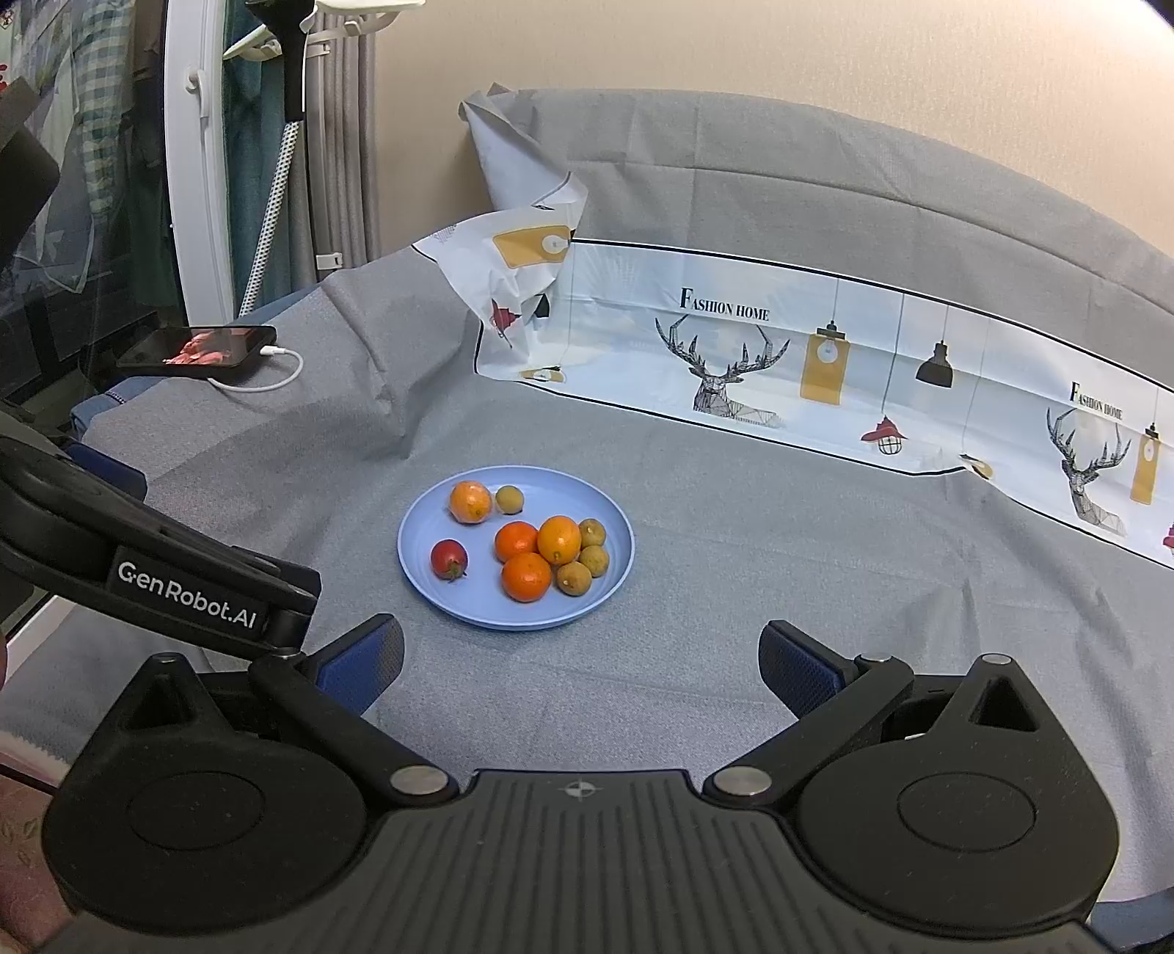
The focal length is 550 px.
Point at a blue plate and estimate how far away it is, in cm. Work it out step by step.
Pixel: (475, 597)
Opposite edges: (398, 548), (633, 548)
Size in the image = 633 - 398 = 235 px
True size ≈ 19.2 cm
Depth = focal length · true size / size in the image = 550 · 19.2 / 235 = 44.9 cm
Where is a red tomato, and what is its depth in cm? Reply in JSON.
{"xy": [450, 558], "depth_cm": 41.4}
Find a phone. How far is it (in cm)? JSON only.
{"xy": [221, 352], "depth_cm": 37.3}
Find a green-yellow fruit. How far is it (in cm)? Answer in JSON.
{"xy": [593, 558], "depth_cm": 43.2}
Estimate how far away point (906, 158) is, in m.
0.54
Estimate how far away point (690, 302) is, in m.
0.72
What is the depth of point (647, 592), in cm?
43.4
